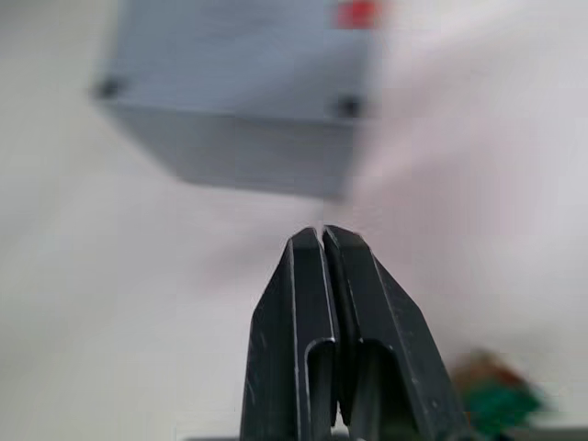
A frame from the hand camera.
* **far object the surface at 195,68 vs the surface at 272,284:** the surface at 195,68
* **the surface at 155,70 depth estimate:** 10.2 cm
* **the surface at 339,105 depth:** 9.5 cm
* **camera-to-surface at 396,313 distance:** 6.3 cm
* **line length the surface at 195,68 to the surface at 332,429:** 9.5 cm
